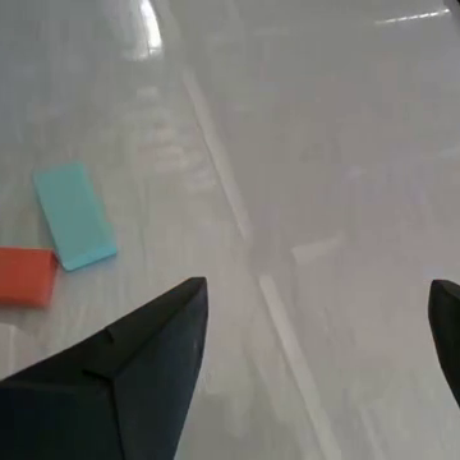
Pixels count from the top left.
Prompt: Coming at the teal bar from the side opposite the gripper: is that from the left or right in the image?
Options: left | right
Response: left

Prompt: To measure how far the teal bar is from the gripper, holding the tape's zero end at the teal bar, which way would the tape run as seen from the camera, right or left?
Options: right | left
Response: right

